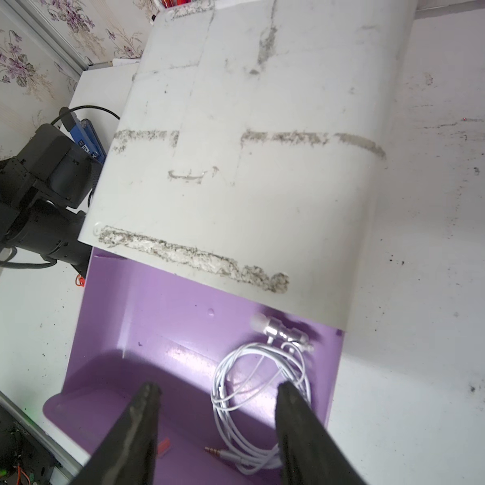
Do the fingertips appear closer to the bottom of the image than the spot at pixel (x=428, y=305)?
Yes.
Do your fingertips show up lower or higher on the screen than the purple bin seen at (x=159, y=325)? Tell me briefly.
In the image, the fingertips appear lower than the purple bin seen at (x=159, y=325).
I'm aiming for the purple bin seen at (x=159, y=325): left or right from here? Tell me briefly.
Going by the photo, left.
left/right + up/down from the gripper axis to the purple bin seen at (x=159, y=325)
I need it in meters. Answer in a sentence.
The gripper should go 0.049 m to the left and 0.084 m down.
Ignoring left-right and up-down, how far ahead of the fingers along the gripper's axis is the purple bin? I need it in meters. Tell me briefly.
Something like 0.123 m.
